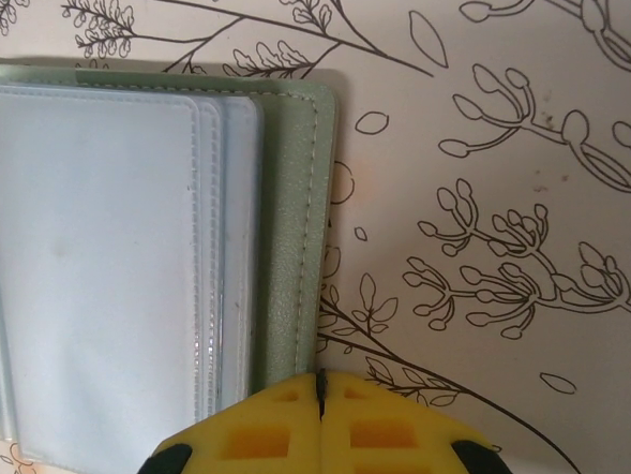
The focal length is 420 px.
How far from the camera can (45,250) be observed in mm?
96

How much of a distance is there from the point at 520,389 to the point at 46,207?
4.26 inches

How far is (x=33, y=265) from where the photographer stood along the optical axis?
0.10m

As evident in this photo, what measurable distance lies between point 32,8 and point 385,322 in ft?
0.34

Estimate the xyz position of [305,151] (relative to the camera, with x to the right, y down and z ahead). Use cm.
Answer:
(-0.2, -1.6, 7.9)

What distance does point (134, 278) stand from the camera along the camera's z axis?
89mm

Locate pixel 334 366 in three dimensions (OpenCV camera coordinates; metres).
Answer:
(0.004, 0.029, 0.093)

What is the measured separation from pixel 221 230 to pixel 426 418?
0.162ft

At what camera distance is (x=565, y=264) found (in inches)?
2.98

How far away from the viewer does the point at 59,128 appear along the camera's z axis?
8.7 centimetres

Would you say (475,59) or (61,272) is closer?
(475,59)

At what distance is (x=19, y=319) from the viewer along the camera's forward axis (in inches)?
4.07

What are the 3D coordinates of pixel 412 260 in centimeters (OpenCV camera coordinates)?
(1.9, 0.5, 8.3)

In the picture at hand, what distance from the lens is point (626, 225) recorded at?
72 millimetres

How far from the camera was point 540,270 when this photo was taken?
77mm

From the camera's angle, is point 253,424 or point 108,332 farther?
point 108,332

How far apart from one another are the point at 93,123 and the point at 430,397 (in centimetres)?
9.0

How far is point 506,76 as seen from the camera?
0.235ft

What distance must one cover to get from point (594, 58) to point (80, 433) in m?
0.14

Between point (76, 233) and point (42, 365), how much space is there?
0.04 metres
